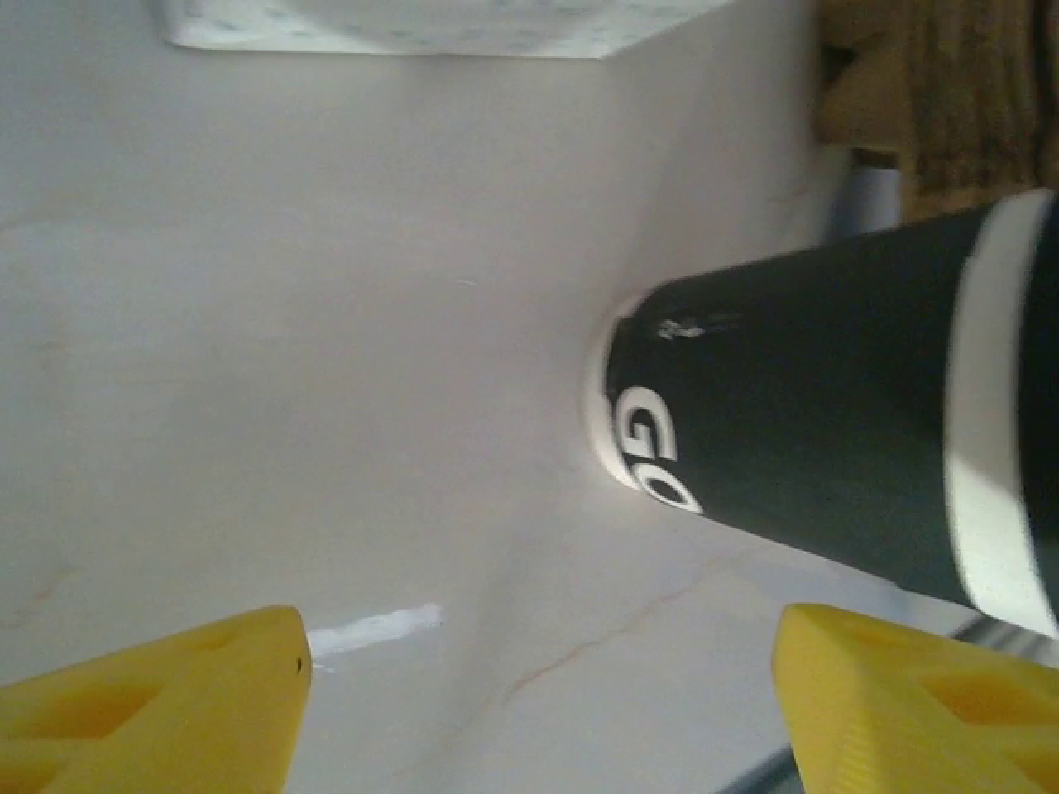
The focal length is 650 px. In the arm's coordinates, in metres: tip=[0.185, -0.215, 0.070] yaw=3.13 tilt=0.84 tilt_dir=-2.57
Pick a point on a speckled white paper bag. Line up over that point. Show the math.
Speckled white paper bag: at (541, 28)
Spot straight below the gripper: (351, 557)
Offset right in the picture: about 0.034 m
Offset up in the picture: about 0.112 m
Picture right, in the arm's axes = (cos(yaw), sin(yaw)) = (cos(3.13), sin(3.13)) = (-1.000, 0.012)
Picture up, in the arm's axes = (-sin(yaw), cos(yaw)) = (-0.012, -1.000)
Move = offset right * picture right + offset up * picture up = 0.034 * (-1.000, 0.012) + 0.112 * (-0.012, -1.000) = (-0.035, -0.112) m
Target = tip + move = (0.185, -0.215) + (-0.035, -0.112) = (0.150, -0.327) m
Length of the move = sqrt((-0.035)^2 + (-0.112)^2) = 0.117 m
Already lined up (within 0.02 m)? 0.117 >= 0.02, so no
